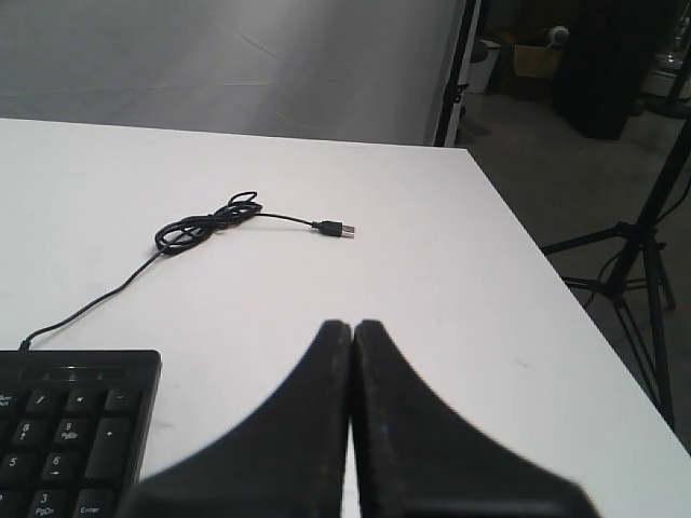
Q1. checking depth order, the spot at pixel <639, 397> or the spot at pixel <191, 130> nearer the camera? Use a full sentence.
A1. Of the spot at pixel <191, 130> and the spot at pixel <639, 397>, the one nearer the lens is the spot at pixel <639, 397>.

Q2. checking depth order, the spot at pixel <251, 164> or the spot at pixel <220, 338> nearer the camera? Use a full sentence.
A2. Of the spot at pixel <220, 338> and the spot at pixel <251, 164>, the one nearer the lens is the spot at pixel <220, 338>.

